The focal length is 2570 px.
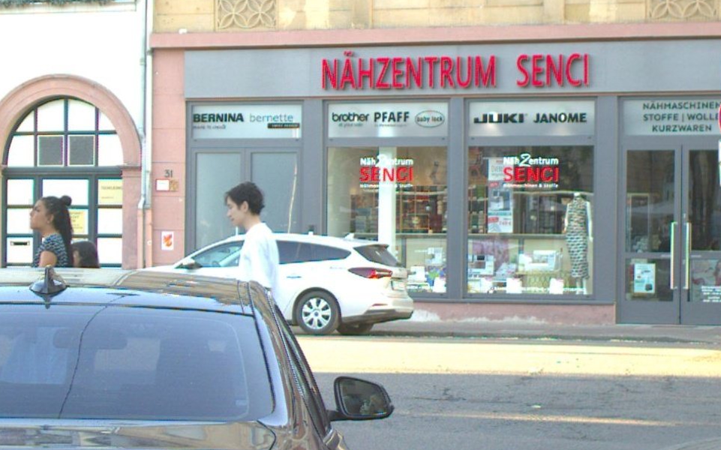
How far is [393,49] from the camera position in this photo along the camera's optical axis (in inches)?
1619

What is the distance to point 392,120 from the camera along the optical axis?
41342 mm

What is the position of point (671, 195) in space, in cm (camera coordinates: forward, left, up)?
(4122, -497, 47)

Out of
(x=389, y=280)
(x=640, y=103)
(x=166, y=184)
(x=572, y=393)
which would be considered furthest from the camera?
(x=166, y=184)

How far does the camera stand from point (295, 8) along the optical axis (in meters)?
41.9

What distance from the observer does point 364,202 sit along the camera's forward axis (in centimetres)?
4302

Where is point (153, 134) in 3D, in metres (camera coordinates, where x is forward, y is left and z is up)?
(42.62, 3.43, 1.48)

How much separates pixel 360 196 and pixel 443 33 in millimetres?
3487

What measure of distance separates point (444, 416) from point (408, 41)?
20635mm

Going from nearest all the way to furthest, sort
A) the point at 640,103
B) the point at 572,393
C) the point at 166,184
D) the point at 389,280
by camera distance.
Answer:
1. the point at 572,393
2. the point at 389,280
3. the point at 640,103
4. the point at 166,184

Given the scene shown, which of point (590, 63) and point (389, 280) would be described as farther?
point (590, 63)

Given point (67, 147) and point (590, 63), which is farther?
point (67, 147)

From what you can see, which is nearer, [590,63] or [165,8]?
[590,63]

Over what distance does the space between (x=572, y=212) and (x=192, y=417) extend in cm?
3714

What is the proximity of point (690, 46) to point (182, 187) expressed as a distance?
28.9 feet

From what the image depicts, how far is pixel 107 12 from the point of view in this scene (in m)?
43.0

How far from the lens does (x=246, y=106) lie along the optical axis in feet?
139

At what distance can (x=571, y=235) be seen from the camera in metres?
41.5

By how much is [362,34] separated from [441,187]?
4.13 metres

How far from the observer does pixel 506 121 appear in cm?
4125

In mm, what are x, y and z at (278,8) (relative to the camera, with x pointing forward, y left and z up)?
(41951, 1328, 3505)

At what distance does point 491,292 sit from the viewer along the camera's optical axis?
133 ft

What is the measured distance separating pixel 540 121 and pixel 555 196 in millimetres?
2991
